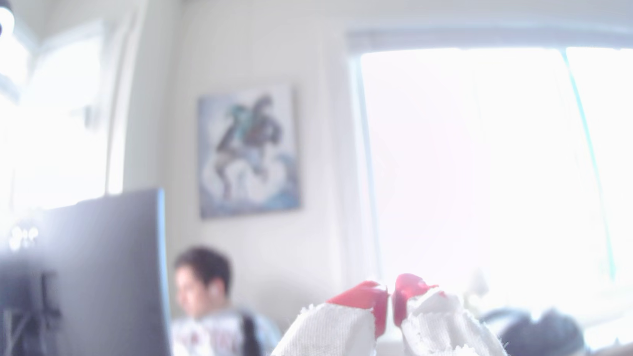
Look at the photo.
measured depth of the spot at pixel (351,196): 1.84 metres
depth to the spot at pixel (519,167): 1.83 metres
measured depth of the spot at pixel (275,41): 2.11 metres
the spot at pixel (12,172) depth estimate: 1.82 metres
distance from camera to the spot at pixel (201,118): 2.04 metres
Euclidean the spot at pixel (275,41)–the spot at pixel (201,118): 0.49 metres
